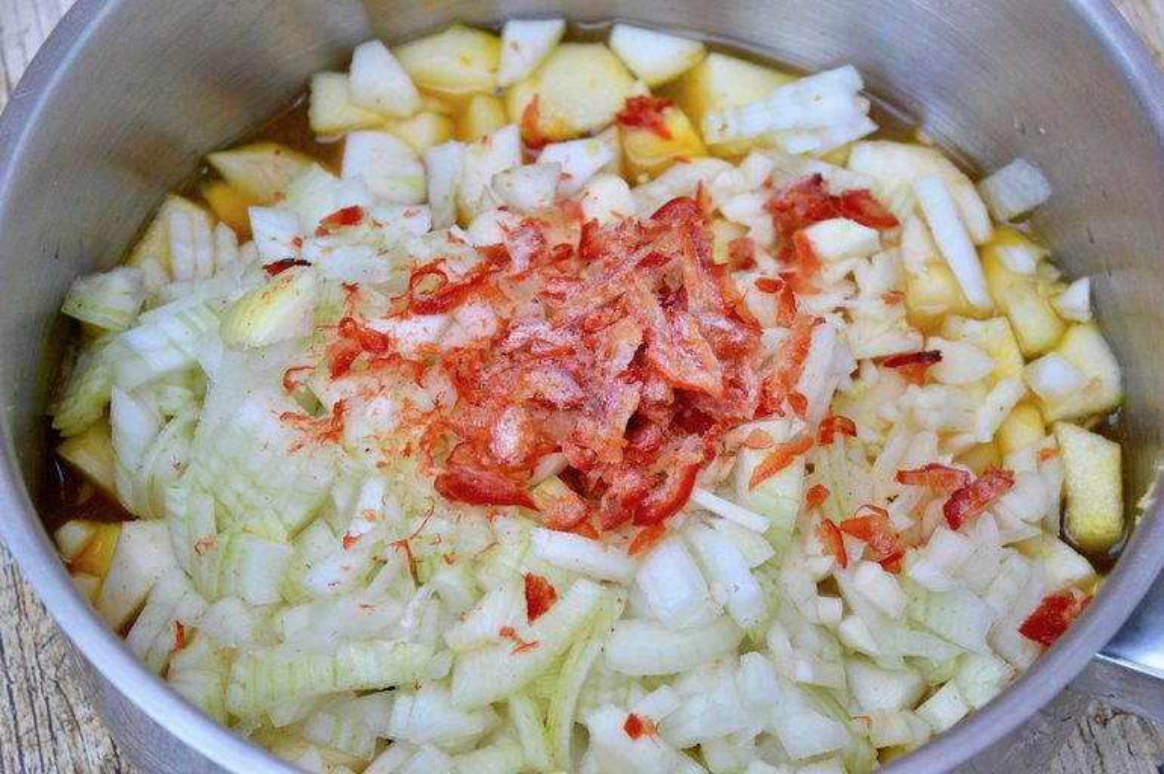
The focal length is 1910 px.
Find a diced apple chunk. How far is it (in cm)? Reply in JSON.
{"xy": [1092, 487], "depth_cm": 33.8}
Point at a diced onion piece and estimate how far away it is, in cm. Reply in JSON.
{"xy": [953, 238], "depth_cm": 35.7}
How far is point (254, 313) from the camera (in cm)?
31.9
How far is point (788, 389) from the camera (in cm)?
32.2
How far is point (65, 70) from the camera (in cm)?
32.4
